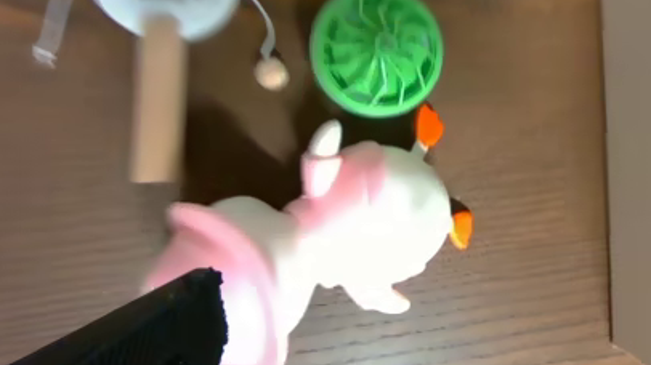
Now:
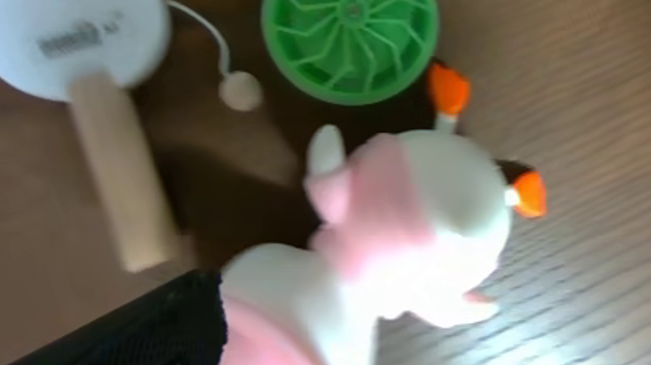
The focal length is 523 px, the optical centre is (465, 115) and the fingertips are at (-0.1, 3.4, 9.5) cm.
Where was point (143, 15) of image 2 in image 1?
out of view
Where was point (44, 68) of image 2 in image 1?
[131, 2]
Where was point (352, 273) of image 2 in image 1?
[315, 236]
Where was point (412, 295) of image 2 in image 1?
[352, 269]
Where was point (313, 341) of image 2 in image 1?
[276, 272]
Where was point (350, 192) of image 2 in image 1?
[333, 176]
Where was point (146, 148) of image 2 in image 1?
[184, 91]
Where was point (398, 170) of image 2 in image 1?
[376, 168]
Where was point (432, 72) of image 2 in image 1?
[420, 110]
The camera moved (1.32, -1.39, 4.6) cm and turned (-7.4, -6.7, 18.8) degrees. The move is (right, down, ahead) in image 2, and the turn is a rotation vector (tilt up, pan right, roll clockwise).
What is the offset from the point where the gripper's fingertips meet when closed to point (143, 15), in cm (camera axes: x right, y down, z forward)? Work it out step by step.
In image 1: out of view, so can't triangulate
Depth by eye ≈ 15.6 cm
Right of the camera = (x − centre x) × depth ÷ focal length = (143 − 465) × 15.6 ÷ 523 = -9.6 cm
Down from the camera = (y − centre y) × depth ÷ focal length = (15 − 115) × 15.6 ÷ 523 = -3.0 cm
Offset = (right, down, depth) − fingertips = (-9.6, -3.0, 15.6) − (-0.1, 3.4, 9.5) = (-9.5, -6.4, 6.1) cm
Between the fingers? no
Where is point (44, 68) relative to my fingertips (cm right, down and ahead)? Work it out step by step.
In image 1: (131, 2)
Lens distortion: small
Without the rotation = (131, 2) rotated by (7.4, 6.7, -18.8) degrees = (177, 41)
Parallax in x = 177 − 44 = 133 px
Pixels from centre = 177 − 465 = -288 px
Depth = (focal length × move right − pixels from centre × move ahead) ÷ parallax = (523 × 1.32 − (-288) × 4.6) ÷ 133 = (690.36 − (-1324.8)) ÷ 133 = 2015.16 ÷ 133 = 15.2 cm
Right of the camera ≈ -12.5 cm
Down from the camera ≈ -1.4 cm
Offset = (right, down, depth) − fingertips = (-12.5, -1.4, 15.2) − (-0.1, 3.4, 9.5) = (-12.4, -4.8, 5.7) cm
Between the fingers? no
